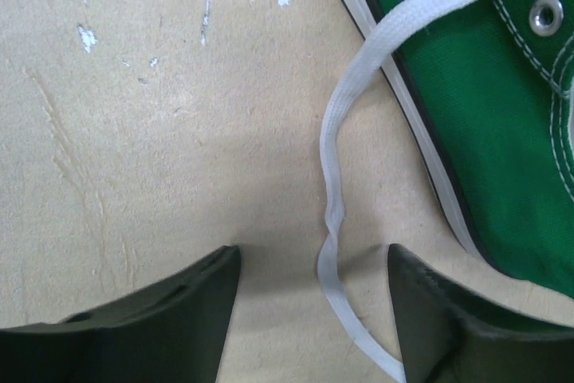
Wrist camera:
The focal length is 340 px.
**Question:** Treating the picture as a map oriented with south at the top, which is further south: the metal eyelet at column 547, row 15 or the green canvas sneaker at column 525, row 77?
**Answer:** the metal eyelet

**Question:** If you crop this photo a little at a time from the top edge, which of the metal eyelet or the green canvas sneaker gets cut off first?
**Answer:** the metal eyelet

